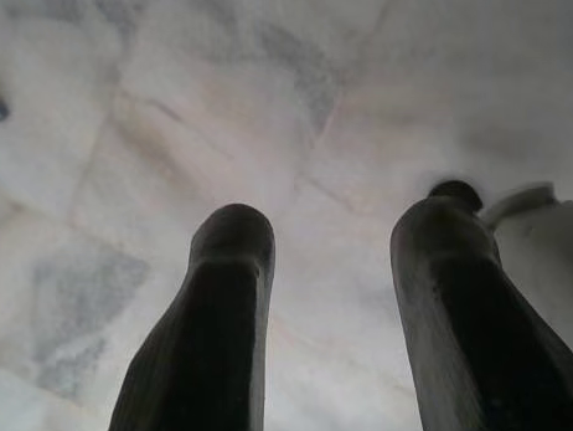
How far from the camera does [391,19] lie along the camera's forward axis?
0.546 meters

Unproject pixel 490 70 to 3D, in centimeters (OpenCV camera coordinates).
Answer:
(21.8, -15.5, 53.1)

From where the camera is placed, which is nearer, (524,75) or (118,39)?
(524,75)

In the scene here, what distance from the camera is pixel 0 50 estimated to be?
0.638 metres

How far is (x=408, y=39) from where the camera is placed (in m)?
0.544

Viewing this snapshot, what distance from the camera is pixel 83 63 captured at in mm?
619

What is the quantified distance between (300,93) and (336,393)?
1.168 ft

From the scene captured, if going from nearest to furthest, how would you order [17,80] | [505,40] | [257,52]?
[505,40] → [257,52] → [17,80]

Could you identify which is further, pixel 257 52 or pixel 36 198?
pixel 36 198

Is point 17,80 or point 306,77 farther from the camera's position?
point 17,80

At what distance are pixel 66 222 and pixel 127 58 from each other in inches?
8.66

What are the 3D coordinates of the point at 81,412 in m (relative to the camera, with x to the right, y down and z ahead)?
(-0.272, 0.261, 0.677)

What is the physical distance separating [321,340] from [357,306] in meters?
0.061

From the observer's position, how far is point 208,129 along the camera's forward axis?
59.8cm

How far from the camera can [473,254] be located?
3.06 inches

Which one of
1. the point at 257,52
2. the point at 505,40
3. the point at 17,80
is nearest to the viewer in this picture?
the point at 505,40

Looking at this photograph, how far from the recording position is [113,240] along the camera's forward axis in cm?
63.9

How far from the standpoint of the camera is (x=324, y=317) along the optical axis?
0.600 metres

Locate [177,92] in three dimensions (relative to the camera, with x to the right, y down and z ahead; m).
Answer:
(-0.128, -0.146, 0.600)

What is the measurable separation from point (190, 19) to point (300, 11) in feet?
0.428

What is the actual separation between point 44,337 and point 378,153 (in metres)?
0.494

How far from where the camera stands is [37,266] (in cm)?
66.4

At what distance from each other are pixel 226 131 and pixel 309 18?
15.9 centimetres
